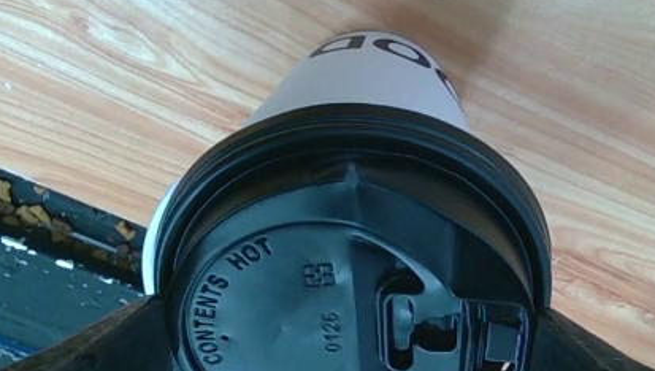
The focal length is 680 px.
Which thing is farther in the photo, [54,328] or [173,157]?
[54,328]

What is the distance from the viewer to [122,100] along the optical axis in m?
0.263

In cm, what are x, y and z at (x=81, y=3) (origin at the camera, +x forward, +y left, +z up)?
(24.6, 8.5, 6.3)

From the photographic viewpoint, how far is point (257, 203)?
0.127 m

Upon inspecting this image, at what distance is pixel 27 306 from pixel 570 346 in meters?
0.279

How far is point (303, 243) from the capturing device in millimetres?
130

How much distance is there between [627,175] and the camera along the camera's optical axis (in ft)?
0.821

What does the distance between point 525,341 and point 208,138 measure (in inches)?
6.48

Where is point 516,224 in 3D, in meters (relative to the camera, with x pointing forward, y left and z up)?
(0.134, -0.038, -0.008)

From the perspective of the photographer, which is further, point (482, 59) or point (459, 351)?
point (482, 59)

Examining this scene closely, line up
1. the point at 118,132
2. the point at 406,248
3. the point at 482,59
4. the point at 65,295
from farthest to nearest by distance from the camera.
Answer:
1. the point at 65,295
2. the point at 118,132
3. the point at 482,59
4. the point at 406,248

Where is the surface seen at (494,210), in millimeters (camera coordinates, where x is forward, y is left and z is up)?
(132, -33, -5)

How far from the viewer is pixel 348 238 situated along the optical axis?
128 mm

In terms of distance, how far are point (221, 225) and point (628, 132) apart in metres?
0.173

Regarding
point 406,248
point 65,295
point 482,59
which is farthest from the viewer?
point 65,295

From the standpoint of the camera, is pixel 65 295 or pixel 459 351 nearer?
pixel 459 351

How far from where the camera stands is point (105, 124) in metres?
0.269

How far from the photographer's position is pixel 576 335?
0.366ft

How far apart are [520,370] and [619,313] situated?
168 mm

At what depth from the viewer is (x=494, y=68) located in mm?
238

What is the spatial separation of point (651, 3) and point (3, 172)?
270 millimetres

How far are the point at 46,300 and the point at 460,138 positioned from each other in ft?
0.819

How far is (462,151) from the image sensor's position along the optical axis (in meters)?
0.131
